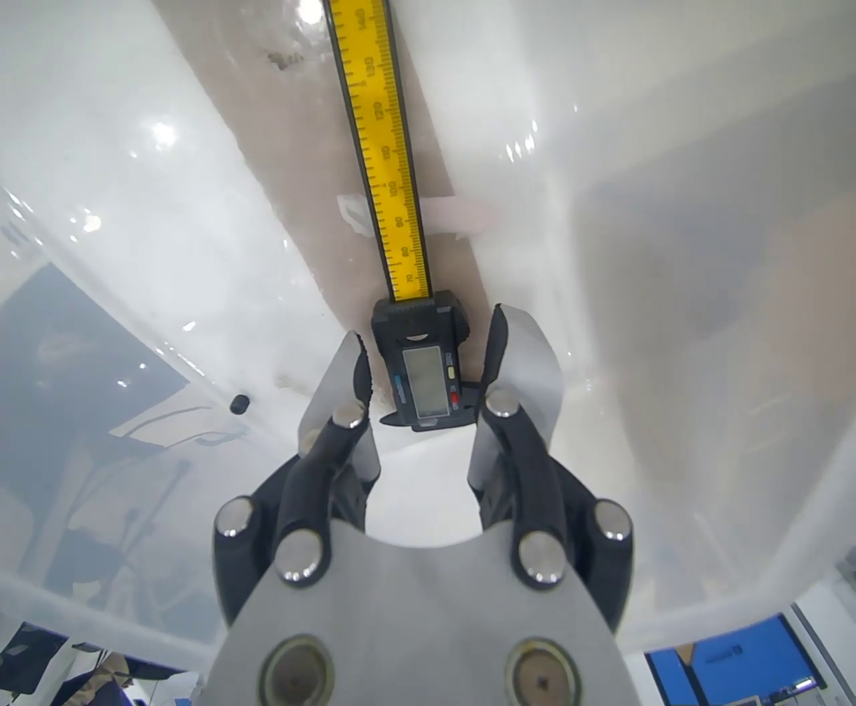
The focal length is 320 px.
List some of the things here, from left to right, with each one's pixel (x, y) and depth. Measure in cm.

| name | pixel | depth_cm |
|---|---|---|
| small black cylindrical part | [240, 404] | 15.3 |
| yellow black digital caliper | [418, 331] | 11.5 |

